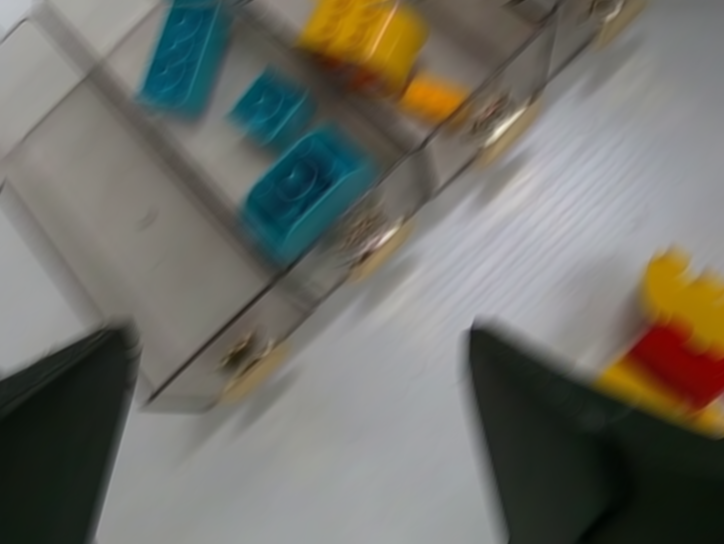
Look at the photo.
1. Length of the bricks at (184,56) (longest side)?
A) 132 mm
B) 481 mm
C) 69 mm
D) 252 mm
C) 69 mm
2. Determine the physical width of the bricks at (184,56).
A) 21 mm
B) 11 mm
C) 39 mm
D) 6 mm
C) 39 mm
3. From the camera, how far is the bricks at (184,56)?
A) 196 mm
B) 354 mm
B) 354 mm
